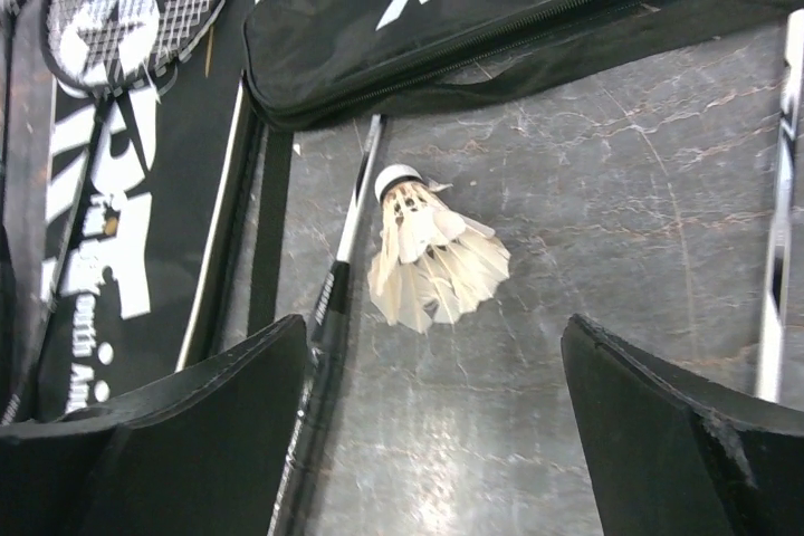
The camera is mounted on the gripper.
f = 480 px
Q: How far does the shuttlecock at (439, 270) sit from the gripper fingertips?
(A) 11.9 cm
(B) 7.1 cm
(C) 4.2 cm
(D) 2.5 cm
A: (B)
